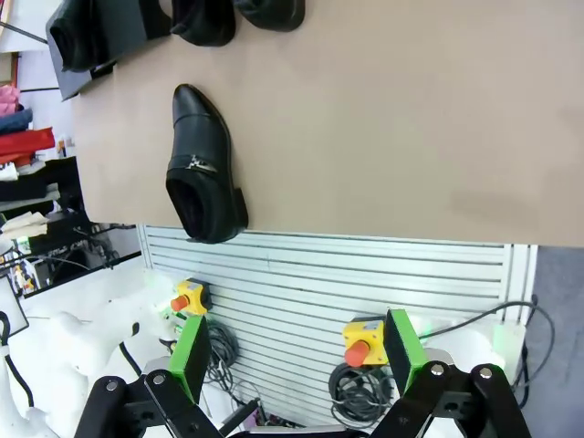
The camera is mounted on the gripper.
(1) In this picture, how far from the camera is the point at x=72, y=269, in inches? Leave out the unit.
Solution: 115.6
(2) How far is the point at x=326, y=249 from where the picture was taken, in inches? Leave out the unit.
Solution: 25.2
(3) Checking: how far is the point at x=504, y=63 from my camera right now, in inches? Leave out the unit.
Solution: 11.3
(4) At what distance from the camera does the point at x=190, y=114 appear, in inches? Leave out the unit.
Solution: 19.6
